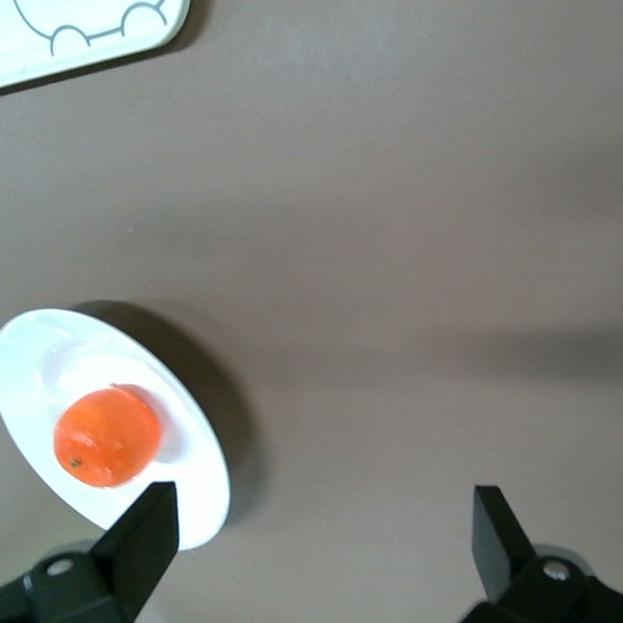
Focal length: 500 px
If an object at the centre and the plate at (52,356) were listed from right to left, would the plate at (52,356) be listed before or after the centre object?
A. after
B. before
A
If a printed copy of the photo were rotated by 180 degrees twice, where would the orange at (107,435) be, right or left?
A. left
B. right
A
